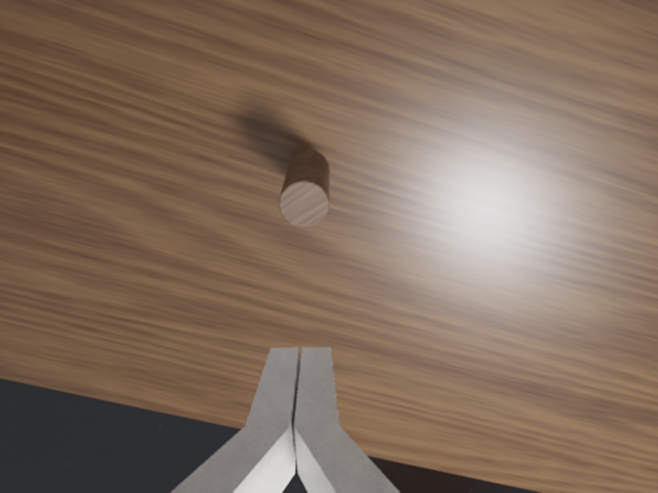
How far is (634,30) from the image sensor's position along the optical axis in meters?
0.225

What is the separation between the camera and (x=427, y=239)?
27.9 centimetres

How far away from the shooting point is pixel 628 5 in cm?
22.0

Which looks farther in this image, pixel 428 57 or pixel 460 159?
pixel 460 159

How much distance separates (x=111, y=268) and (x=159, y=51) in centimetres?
13.9

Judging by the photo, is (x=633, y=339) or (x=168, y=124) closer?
(x=168, y=124)

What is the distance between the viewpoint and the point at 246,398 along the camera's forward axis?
1.122 ft

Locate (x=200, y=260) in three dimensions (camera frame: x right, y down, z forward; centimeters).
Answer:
(-8.2, 0.9, 28.7)

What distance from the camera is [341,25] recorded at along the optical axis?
22.4cm

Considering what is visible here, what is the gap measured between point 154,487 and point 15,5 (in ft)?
5.434

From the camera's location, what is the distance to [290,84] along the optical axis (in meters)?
0.237

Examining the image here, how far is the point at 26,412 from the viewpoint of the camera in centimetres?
135.8

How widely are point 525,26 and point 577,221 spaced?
118mm

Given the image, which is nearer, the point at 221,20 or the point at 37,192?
the point at 221,20

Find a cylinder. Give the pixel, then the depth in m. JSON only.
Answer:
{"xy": [305, 190], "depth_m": 0.207}

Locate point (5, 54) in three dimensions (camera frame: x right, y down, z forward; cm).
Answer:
(-16.6, -9.9, 23.1)

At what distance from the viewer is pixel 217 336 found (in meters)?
0.315

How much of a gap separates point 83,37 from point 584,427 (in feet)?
1.408
